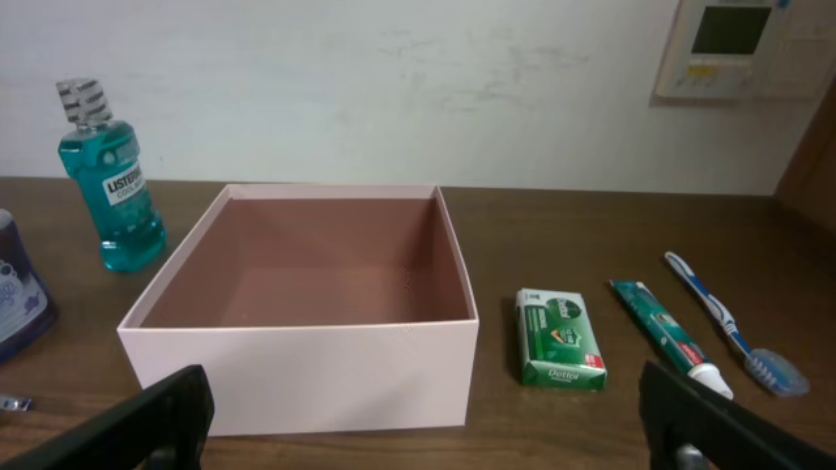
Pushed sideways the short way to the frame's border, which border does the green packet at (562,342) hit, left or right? right
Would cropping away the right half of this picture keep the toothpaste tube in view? no
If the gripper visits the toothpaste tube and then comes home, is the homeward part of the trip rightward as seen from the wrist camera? no
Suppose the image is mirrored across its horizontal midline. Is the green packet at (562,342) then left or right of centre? right
